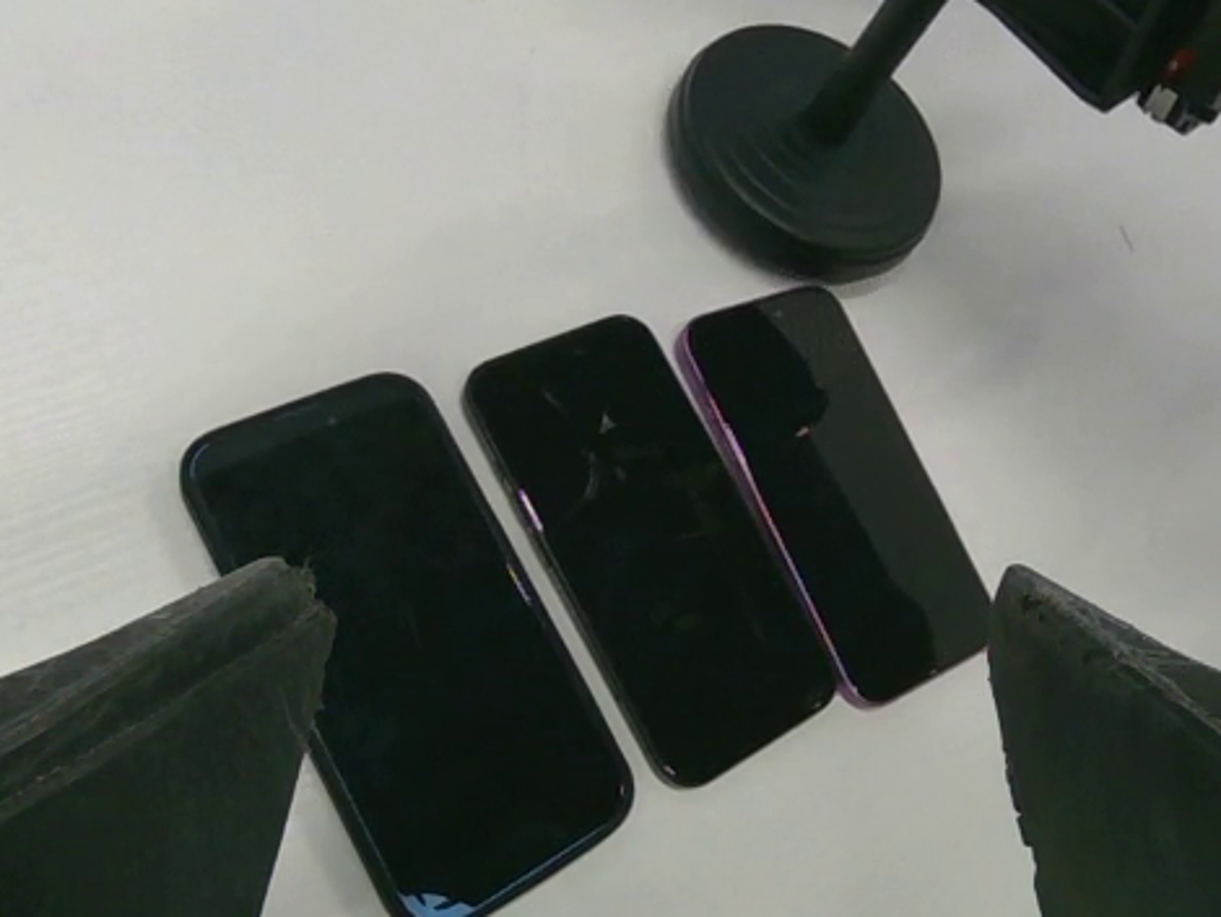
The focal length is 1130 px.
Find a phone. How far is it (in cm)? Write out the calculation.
Location: (474, 770)
Edge pixels: (291, 407), (529, 883)
Size in the image = √((529 - 291)² + (883 - 407)²) = 532 px
Physical size ≈ 14.9 cm
Distance = focal length × physical size / size in the image = 1130 × 14.9 / 532 = 31.6 cm
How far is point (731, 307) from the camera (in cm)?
40.7
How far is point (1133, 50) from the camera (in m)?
0.30
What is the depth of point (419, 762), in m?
0.30
